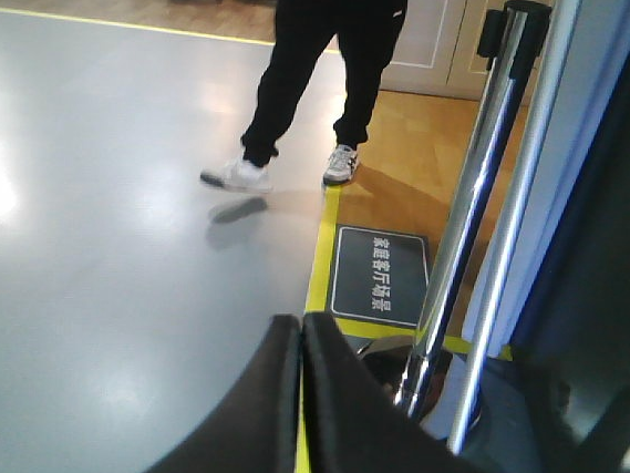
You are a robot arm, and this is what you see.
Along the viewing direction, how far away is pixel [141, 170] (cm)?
It's roughly 193.7 centimeters from the lens.
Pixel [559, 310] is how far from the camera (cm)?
114.3 centimeters from the camera.
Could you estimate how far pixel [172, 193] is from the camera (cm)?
Somewhere near 182.8 centimeters.
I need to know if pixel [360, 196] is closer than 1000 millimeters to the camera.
no
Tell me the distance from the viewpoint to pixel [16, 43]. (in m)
About 2.897 meters from the camera.
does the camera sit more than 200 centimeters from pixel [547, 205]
no
